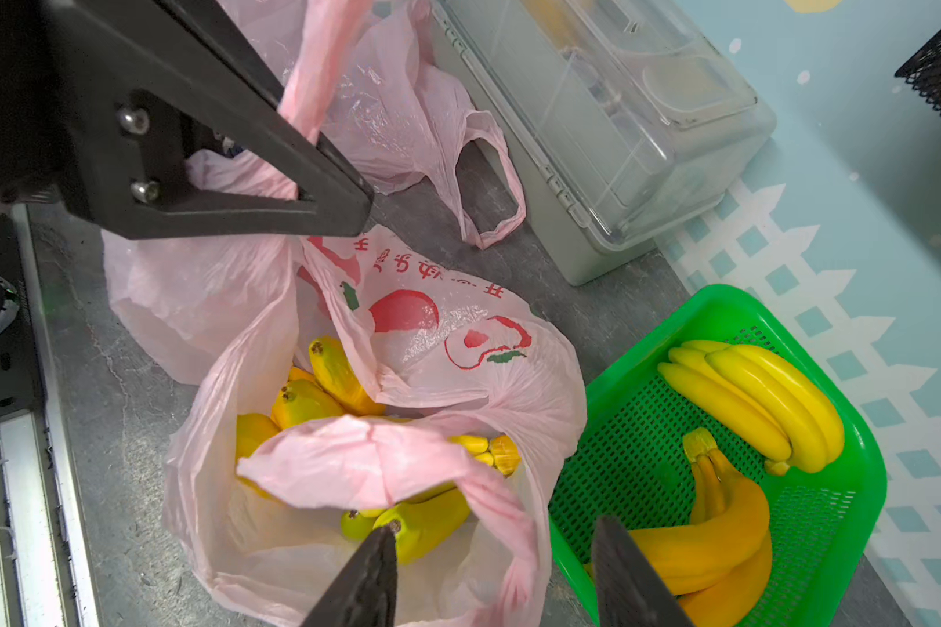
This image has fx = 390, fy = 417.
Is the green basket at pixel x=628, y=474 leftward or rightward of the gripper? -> right
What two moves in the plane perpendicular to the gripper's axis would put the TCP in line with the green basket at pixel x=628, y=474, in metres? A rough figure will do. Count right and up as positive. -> (0.16, -0.24)
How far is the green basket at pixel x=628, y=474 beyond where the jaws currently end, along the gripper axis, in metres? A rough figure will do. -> 0.27
